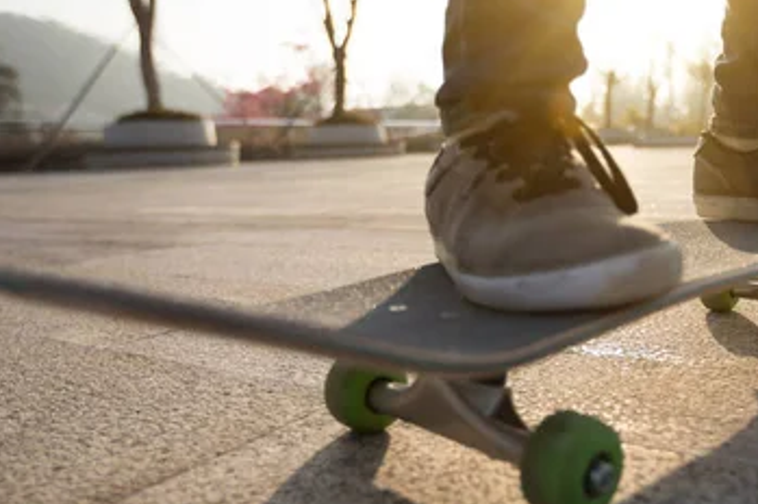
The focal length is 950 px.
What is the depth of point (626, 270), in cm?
59.5
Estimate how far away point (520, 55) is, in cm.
72.8
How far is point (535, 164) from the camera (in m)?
0.682
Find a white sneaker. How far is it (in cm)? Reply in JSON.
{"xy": [541, 220], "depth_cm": 62.7}
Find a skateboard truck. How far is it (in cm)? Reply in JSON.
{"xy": [491, 431], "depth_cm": 59.5}
